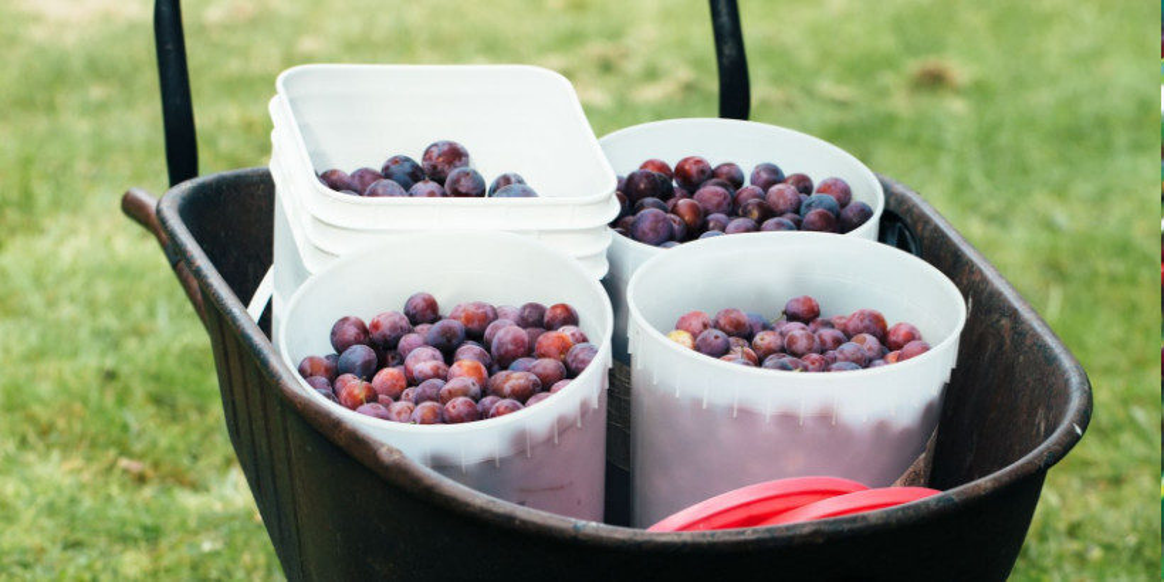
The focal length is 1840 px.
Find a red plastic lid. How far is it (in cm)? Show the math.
Location: (758, 503)
Edges: (648, 528), (863, 486)
Size in the image = √((863 - 648)² + (528 - 486)²) = 219 px
True size ≈ 14.7 cm
Depth = focal length · true size / size in the image = 1840 · 14.7 / 219 = 123.5 cm
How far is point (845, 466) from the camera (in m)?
1.326
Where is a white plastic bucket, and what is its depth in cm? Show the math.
Location: (456, 112)
Edges: (271, 115), (609, 166)
Size in the image = √((609 - 271)² + (166 - 115)²) = 342 px
True size ≈ 30.0 cm
Depth = focal length · true size / size in the image = 1840 · 30.0 / 342 = 161.4 cm
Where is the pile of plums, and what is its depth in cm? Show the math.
Location: (450, 361)
Edges: (300, 372), (595, 347)
Size in the image = √((595 - 300)² + (372 - 347)²) = 296 px
True size ≈ 22.0 cm
Depth = focal length · true size / size in the image = 1840 · 22.0 / 296 = 136.8 cm
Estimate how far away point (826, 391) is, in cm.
129.0
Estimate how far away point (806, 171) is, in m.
1.654
